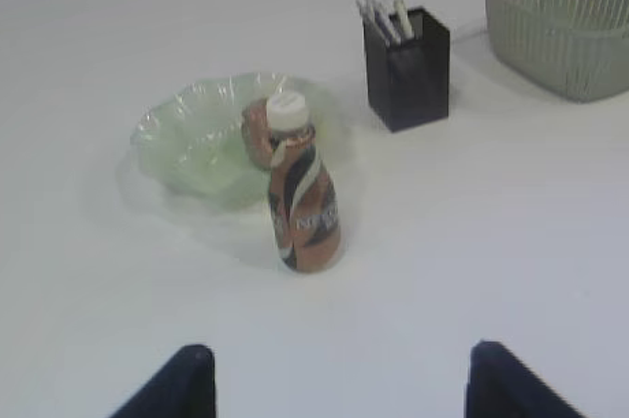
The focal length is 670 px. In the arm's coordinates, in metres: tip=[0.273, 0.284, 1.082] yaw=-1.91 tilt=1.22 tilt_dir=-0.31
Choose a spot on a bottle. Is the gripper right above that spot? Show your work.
Bottle: at (304, 209)
Going straight down, the gripper lands: below the image
Error right in the image ≈ -0.041 m
Error up in the image ≈ 0.342 m
Image right, in the arm's axes = (cos(yaw), sin(yaw)) = (cos(-1.91), sin(-1.91)) = (-0.333, -0.943)
Image up, in the arm's axes = (-sin(yaw), cos(yaw)) = (0.943, -0.333)
Move = error right · image right + error up · image up = -0.041 · (-0.333, -0.943) + 0.342 · (0.943, -0.333) = (0.336, -0.075) m
Goal = tip + move = (0.273, 0.284) + (0.336, -0.075) = (0.609, 0.209) m
Length of the move = √(0.336² + (-0.075)²) = 0.344 m
Lined up (within 0.02 m)? 0.344 ≥ 0.02, so no
